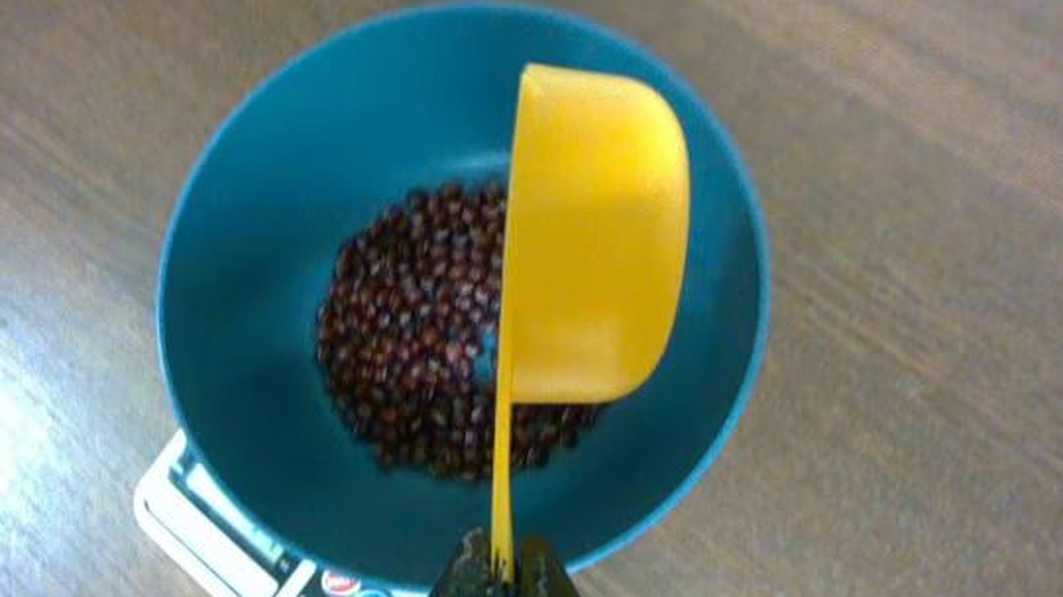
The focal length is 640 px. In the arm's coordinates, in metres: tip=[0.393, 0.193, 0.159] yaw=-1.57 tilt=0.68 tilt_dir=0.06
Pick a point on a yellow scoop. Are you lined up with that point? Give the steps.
Yellow scoop: at (600, 160)
Spot straight below the gripper: (536, 519)
Error right in the image ~ 0.015 m
Error up in the image ~ 0.066 m
Image right, in the arm's axes = (cos(yaw), sin(yaw)) = (cos(-1.57), sin(-1.57)) = (0.001, -1.000)
Image up, in the arm's axes = (-sin(yaw), cos(yaw)) = (1.000, 0.001)
Move = error right * image right + error up * image up = 0.015 * (0.001, -1.000) + 0.066 * (1.000, 0.001) = (0.066, -0.015) m
Goal = tip + move = (0.393, 0.193) + (0.066, -0.015) = (0.459, 0.178) m
Distance to move = sqrt(0.066**2 + (-0.015)**2) = 0.068 m
Lined up (within 0.02 m)? 0.068 >= 0.02, so no
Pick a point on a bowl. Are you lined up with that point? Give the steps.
Bowl: at (382, 116)
Spot straight below the gripper: (536, 519)
Error right in the image ~ -0.051 m
Error up in the image ~ 0.136 m
Image right, in the arm's axes = (cos(yaw), sin(yaw)) = (cos(-1.57), sin(-1.57)) = (0.001, -1.000)
Image up, in the arm's axes = (-sin(yaw), cos(yaw)) = (1.000, 0.001)
Move = error right * image right + error up * image up = -0.051 * (0.001, -1.000) + 0.136 * (1.000, 0.001) = (0.136, 0.051) m
Goal = tip + move = (0.393, 0.193) + (0.136, 0.051) = (0.529, 0.244) m
Distance to move = sqrt(0.136**2 + 0.051**2) = 0.145 m
Lined up (within 0.02 m)? 0.145 >= 0.02, so no
